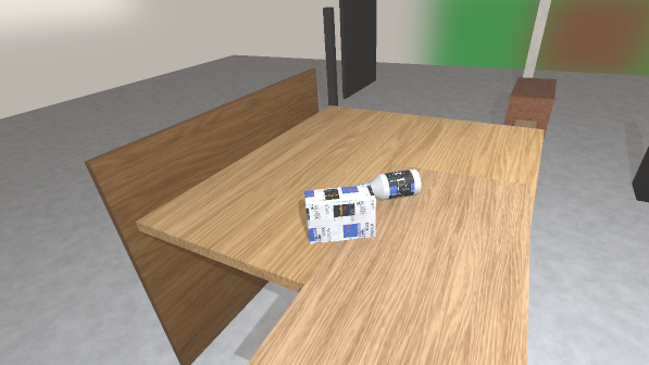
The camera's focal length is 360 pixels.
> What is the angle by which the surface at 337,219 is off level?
Roughly 90°.
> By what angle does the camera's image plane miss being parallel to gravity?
Roughly 29°.
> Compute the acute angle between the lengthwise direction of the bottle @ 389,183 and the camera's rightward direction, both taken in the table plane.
Roughly 11°.
